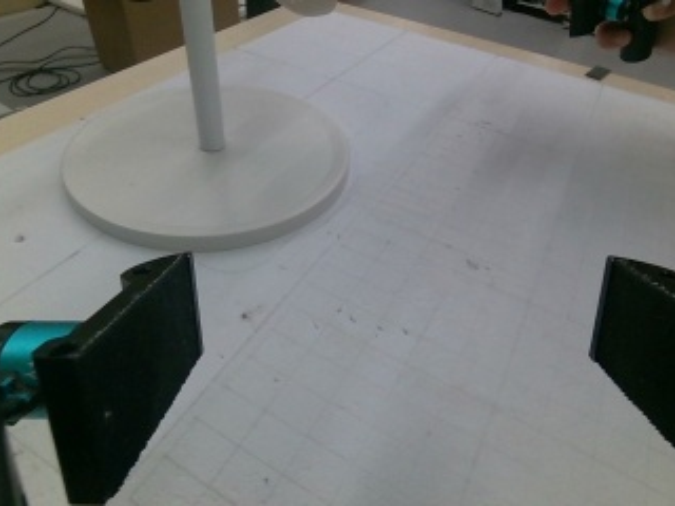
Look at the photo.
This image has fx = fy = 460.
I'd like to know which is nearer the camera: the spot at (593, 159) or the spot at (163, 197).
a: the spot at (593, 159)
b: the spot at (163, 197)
b
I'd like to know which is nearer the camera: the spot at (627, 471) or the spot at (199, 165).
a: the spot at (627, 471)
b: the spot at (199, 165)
a
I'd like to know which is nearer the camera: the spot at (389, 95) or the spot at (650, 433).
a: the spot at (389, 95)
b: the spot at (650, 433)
b
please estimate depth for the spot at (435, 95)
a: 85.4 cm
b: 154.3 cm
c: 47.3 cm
c
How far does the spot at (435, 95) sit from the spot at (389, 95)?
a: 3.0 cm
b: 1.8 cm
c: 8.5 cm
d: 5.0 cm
d
